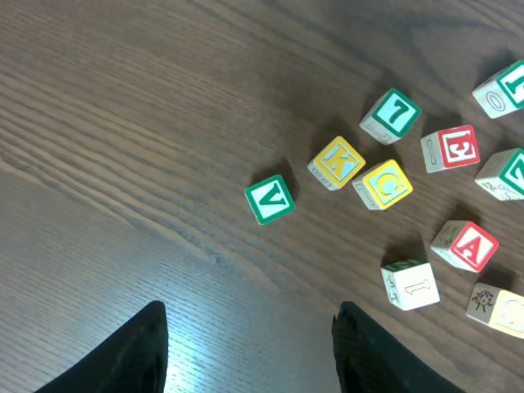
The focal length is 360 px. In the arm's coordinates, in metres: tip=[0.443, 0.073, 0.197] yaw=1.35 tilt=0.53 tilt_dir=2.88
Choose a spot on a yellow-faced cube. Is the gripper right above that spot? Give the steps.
Yellow-faced cube: at (336, 164)
Where the gripper would land: (240, 256)
Offset right in the picture ≈ 0.072 m
Offset up in the picture ≈ 0.072 m
Picture right, in the arm's axes = (cos(yaw), sin(yaw)) = (cos(1.35), sin(1.35)) = (0.219, 0.976)
Picture up, in the arm's axes = (-sin(yaw), cos(yaw)) = (-0.976, 0.219)
Move = offset right × picture right + offset up × picture up = 0.072 × (0.219, 0.976) + 0.072 × (-0.976, 0.219) = (-0.055, 0.086) m
Target = tip + move = (0.443, 0.073) + (-0.055, 0.086) = (0.388, 0.159) m
Distance to move = √((-0.055)² + 0.086²) = 0.102 m
Lined up (within 0.02 m)? 0.102 ≥ 0.02, so no
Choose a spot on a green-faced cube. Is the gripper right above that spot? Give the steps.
Green-faced cube: at (269, 195)
Where the gripper would land: (240, 256)
Offset right in the picture ≈ 0.021 m
Offset up in the picture ≈ 0.048 m
Picture right, in the arm's axes = (cos(yaw), sin(yaw)) = (cos(1.35), sin(1.35)) = (0.219, 0.976)
Picture up, in the arm's axes = (-sin(yaw), cos(yaw)) = (-0.976, 0.219)
Move = offset right × picture right + offset up × picture up = 0.021 × (0.219, 0.976) + 0.048 × (-0.976, 0.219) = (-0.042, 0.031) m
Target = tip + move = (0.443, 0.073) + (-0.042, 0.031) = (0.401, 0.104) m
Distance to move = √((-0.042)² + 0.031²) = 0.052 m
Lined up (within 0.02 m)? 0.052 ≥ 0.02, so no
